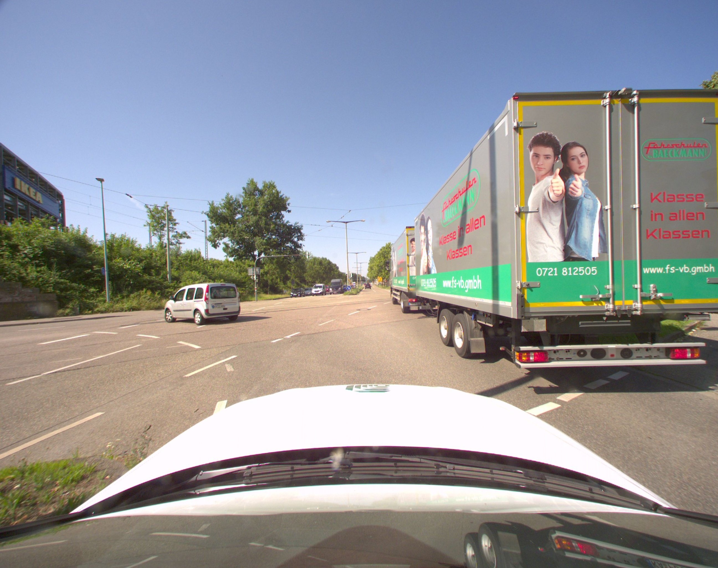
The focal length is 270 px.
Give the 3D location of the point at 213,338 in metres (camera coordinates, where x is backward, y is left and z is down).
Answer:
(-8.62, 4.83, 1.77)

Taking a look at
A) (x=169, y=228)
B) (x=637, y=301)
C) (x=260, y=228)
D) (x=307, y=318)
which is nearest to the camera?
(x=637, y=301)

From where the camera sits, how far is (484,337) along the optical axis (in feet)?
15.0

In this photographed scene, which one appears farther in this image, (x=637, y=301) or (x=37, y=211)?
(x=37, y=211)

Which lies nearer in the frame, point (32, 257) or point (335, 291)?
point (32, 257)

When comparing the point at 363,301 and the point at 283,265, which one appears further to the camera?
the point at 283,265

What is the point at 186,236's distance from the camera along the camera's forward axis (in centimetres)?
3266

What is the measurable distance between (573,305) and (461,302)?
2027 millimetres

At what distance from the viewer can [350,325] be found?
392 inches

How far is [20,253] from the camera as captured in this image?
20.1m

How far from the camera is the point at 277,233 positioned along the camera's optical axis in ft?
168

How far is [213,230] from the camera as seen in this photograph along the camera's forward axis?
4463 cm

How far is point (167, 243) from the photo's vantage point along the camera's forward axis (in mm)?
32482

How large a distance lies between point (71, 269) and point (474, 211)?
30.6m

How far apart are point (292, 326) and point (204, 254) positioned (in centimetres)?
4817

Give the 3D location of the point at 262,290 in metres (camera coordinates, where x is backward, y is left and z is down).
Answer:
(-49.44, 18.75, 1.43)

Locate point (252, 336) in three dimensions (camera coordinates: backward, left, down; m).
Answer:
(-8.62, 3.57, 1.70)

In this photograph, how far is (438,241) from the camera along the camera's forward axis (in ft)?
20.4

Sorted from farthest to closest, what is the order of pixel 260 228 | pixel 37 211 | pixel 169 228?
pixel 37 211
pixel 260 228
pixel 169 228

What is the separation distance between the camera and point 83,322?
57.1 ft

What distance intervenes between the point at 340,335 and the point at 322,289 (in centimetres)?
3567

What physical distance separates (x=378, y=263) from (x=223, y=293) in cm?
6332

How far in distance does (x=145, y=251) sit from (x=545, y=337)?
37.1m
